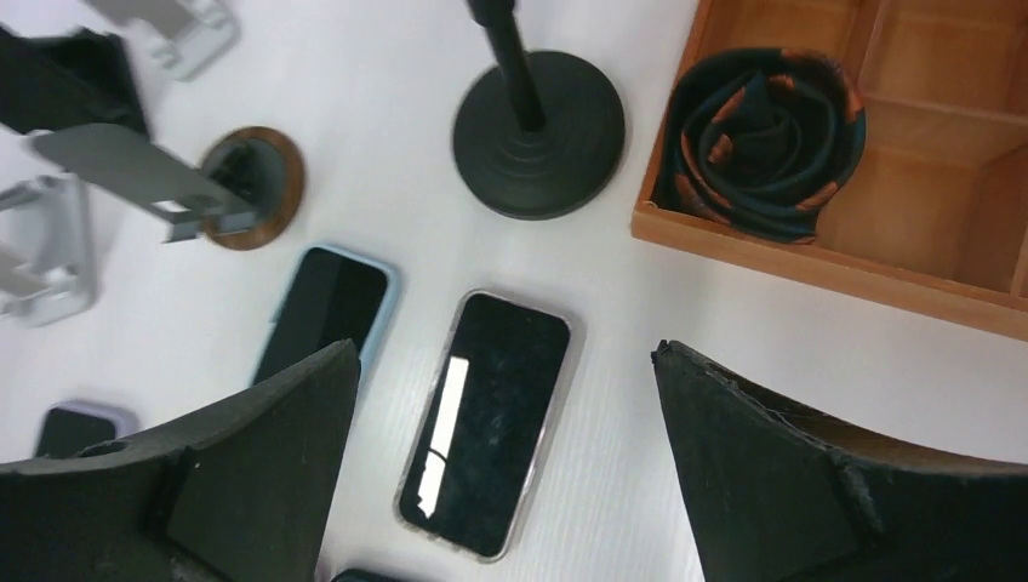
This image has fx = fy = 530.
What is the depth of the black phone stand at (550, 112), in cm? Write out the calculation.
Physical size ≈ 10.5 cm
Opposite edges: (462, 103), (624, 121)
Apparent size = √((624 - 462)² + (121 - 103)²) = 163 px
Depth = focal length × physical size / apparent size = 530 × 10.5 / 163 = 34.1 cm
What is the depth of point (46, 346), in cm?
39.9
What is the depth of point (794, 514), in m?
0.077
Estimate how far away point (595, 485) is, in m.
0.300
